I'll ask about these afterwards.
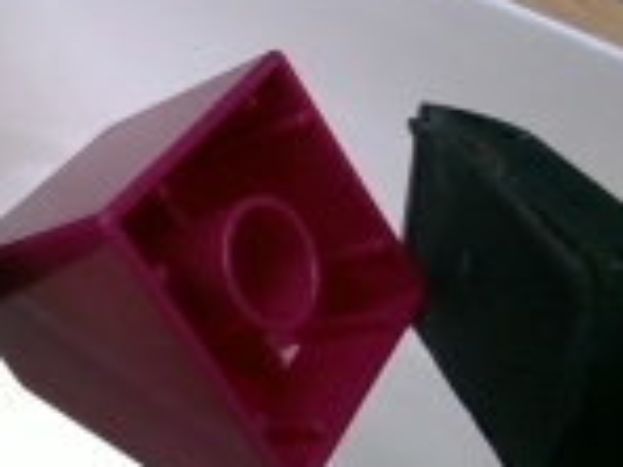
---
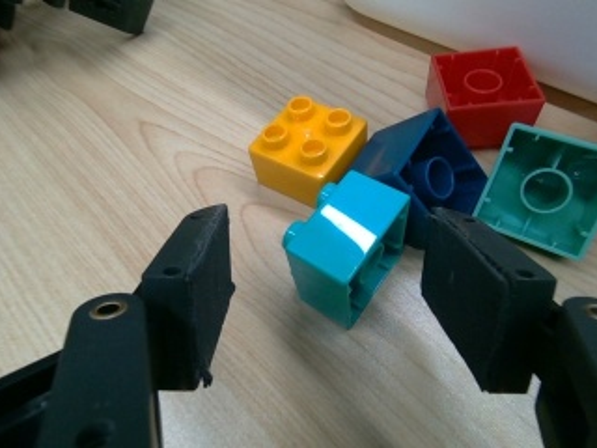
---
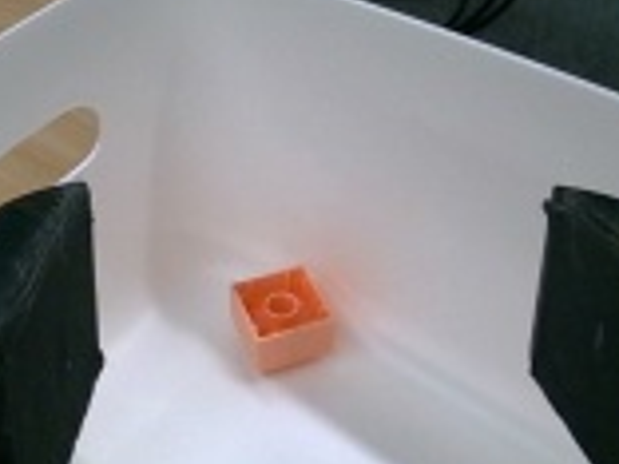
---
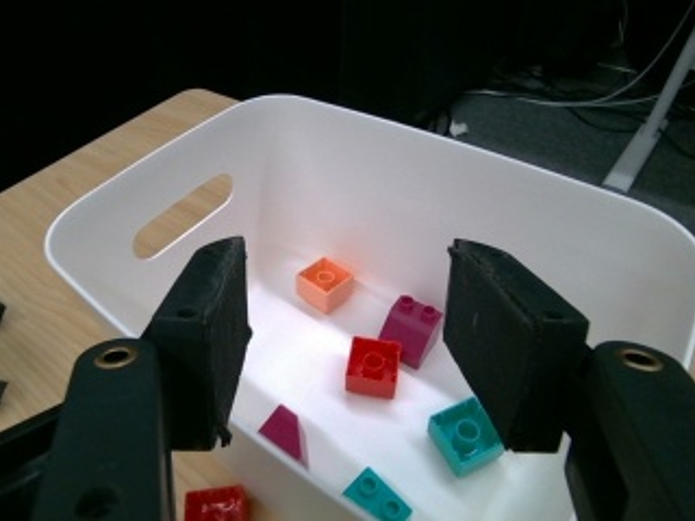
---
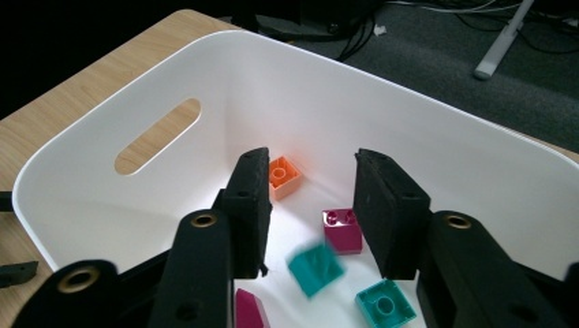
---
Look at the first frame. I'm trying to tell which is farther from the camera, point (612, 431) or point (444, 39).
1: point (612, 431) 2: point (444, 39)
2
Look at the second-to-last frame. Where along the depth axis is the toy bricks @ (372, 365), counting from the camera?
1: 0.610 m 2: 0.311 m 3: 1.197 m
2
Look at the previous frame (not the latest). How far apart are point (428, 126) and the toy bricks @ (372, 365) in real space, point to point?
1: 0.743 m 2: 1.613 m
2
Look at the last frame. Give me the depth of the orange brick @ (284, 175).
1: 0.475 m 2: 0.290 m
2
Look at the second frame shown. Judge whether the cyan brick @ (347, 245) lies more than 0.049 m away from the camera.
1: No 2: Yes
2
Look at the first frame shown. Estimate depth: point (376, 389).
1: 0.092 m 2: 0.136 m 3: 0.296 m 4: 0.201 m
3
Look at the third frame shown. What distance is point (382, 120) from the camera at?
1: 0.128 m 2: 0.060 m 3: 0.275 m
3
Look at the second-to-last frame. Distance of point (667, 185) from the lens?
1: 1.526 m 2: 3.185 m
1
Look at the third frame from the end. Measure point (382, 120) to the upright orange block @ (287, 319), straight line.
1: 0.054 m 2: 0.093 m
2
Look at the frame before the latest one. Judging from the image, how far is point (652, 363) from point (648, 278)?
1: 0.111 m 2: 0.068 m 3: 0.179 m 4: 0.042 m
3
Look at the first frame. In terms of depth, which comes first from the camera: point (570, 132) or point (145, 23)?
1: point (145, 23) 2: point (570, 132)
2
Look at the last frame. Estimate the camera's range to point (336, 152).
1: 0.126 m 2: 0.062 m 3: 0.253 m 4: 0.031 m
3
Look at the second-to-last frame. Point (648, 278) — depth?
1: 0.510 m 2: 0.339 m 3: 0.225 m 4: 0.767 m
3
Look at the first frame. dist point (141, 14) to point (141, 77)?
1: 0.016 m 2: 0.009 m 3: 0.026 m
3
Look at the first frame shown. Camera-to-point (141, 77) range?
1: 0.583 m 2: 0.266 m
2
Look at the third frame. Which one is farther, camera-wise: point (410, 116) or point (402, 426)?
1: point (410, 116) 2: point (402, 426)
2
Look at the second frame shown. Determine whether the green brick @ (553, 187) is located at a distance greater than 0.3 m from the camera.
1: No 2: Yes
1
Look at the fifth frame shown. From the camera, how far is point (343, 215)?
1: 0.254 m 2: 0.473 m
1
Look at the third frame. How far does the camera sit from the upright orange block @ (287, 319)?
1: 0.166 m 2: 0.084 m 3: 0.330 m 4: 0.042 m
3
